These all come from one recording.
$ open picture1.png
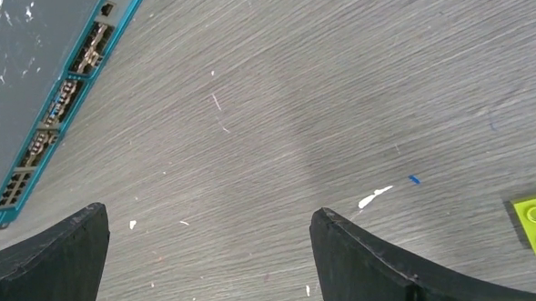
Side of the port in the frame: left.
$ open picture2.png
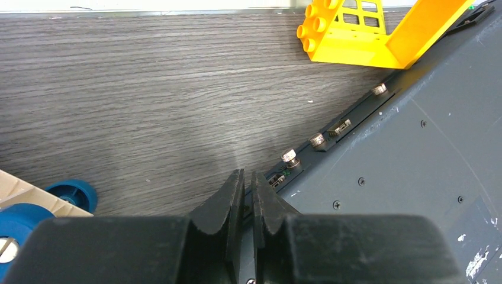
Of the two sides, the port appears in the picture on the right.
